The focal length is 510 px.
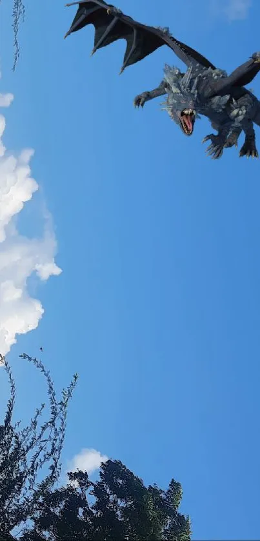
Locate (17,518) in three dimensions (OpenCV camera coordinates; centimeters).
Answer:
(-349, 766, 1566)

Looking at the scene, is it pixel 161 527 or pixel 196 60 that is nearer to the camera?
pixel 196 60

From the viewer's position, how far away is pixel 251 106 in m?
9.85

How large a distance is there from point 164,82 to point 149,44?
78.9 inches

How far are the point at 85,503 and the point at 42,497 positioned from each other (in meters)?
1.37

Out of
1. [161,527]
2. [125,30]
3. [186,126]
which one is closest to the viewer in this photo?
[186,126]

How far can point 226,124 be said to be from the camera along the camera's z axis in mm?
9945

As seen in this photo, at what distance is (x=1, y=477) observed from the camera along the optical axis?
16109 mm

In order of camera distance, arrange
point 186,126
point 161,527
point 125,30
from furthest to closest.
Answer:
point 161,527
point 125,30
point 186,126

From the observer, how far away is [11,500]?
16.0 m

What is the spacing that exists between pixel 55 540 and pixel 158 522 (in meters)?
3.07

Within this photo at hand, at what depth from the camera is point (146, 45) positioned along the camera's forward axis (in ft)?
39.1

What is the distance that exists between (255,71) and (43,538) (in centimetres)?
1358

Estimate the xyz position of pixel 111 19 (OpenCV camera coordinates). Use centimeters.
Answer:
(-45, -602, 1212)

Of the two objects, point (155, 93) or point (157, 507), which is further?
point (157, 507)

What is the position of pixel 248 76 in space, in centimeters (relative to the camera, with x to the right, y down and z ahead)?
(224, -368, 959)

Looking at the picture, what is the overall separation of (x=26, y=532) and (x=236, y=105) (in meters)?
13.5

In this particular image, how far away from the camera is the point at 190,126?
9328mm

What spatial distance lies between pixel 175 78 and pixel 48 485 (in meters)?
13.1

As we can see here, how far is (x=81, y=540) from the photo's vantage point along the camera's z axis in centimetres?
1427

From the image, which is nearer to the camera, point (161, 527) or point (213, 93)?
point (213, 93)

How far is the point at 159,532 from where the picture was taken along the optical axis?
1451cm

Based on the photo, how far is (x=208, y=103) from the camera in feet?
31.7
